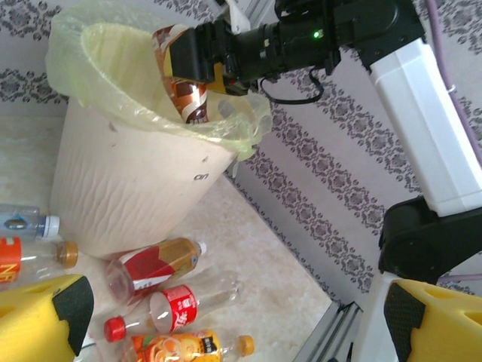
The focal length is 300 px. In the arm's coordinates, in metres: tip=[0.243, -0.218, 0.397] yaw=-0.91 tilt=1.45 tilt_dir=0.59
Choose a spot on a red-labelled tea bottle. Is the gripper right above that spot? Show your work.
Red-labelled tea bottle: pixel (154, 264)
Spot straight below the gripper: below the image
Gap right in the image ~ 0.039 m
Gap up in the image ~ 0.249 m
Image right, in the arm's axes = (cos(yaw), sin(yaw)) = (cos(-0.91), sin(-0.91)) = (0.614, -0.790)
Image up, in the arm's axes = (-sin(yaw), cos(yaw)) = (0.790, 0.614)
Move = gap right * image right + gap up * image up = 0.039 * (0.614, -0.790) + 0.249 * (0.790, 0.614) = (0.221, 0.122) m
New position = tip + move = (0.243, -0.218) + (0.221, 0.122) = (0.464, -0.096) m
Distance to move = sqrt(0.221**2 + 0.122**2) = 0.252 m
Lined up (within 0.02 m)? 0.252 >= 0.02, so no
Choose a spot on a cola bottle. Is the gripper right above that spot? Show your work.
Cola bottle: pixel (177, 305)
Spot straight below the gripper: below the image
Gap right in the image ~ 0.090 m
Gap up in the image ~ 0.199 m
Image right, in the arm's axes = (cos(yaw), sin(yaw)) = (cos(-0.91), sin(-0.91)) = (0.614, -0.790)
Image up, in the arm's axes = (-sin(yaw), cos(yaw)) = (0.790, 0.614)
Move = gap right * image right + gap up * image up = 0.090 * (0.614, -0.790) + 0.199 * (0.790, 0.614) = (0.212, 0.051) m
New position = tip + move = (0.243, -0.218) + (0.212, 0.051) = (0.455, -0.167) m
Distance to move = sqrt(0.212**2 + 0.051**2) = 0.218 m
Lined up (within 0.02 m)? 0.218 >= 0.02, so no
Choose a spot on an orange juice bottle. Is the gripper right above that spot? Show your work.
Orange juice bottle: pixel (181, 349)
Spot straight below the gripper: below the image
Gap right in the image ~ 0.108 m
Gap up in the image ~ 0.143 m
Image right, in the arm's axes = (cos(yaw), sin(yaw)) = (cos(-0.91), sin(-0.91)) = (0.614, -0.790)
Image up, in the arm's axes = (-sin(yaw), cos(yaw)) = (0.790, 0.614)
Move = gap right * image right + gap up * image up = 0.108 * (0.614, -0.790) + 0.143 * (0.790, 0.614) = (0.179, 0.002) m
New position = tip + move = (0.243, -0.218) + (0.179, 0.002) = (0.422, -0.216) m
Distance to move = sqrt(0.179**2 + 0.002**2) = 0.179 m
Lined up (within 0.02 m)? 0.179 >= 0.02, so no
